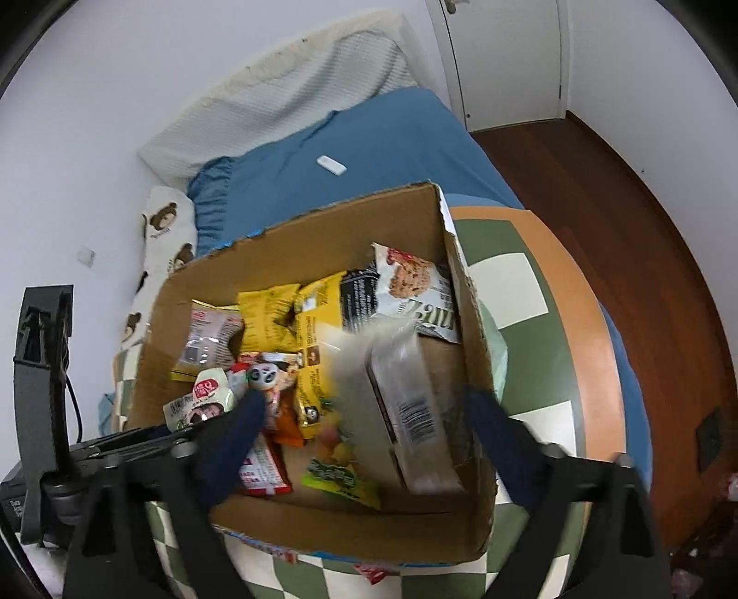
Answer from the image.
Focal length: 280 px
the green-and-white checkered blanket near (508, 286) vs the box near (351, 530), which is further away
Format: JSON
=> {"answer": "green-and-white checkered blanket"}
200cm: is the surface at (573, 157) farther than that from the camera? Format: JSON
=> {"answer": false}
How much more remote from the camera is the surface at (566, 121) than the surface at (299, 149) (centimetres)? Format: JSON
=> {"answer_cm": 18.9}
